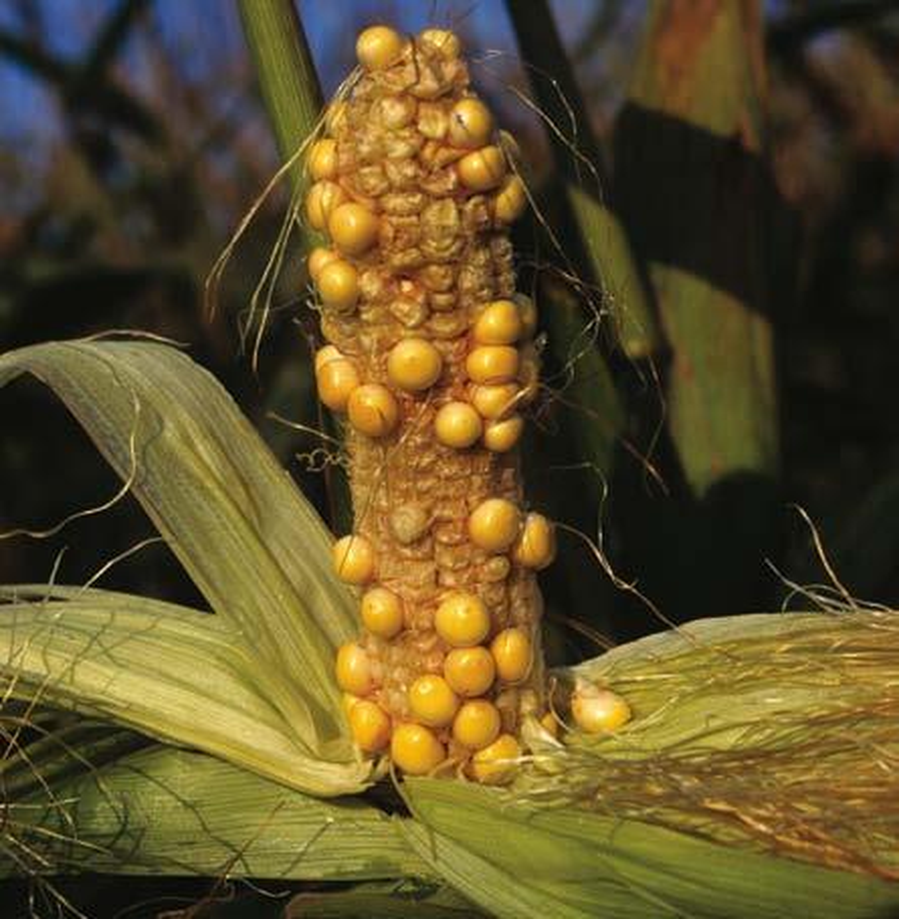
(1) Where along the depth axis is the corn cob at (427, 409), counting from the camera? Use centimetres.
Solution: 46.3 centimetres
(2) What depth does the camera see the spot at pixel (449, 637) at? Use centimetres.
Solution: 46.8 centimetres
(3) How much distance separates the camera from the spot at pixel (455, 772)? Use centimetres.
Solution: 47.8 centimetres
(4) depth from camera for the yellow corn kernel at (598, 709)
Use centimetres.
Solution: 49.5 centimetres
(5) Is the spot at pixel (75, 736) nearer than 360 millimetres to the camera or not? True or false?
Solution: False
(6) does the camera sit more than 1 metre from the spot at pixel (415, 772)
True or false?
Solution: False
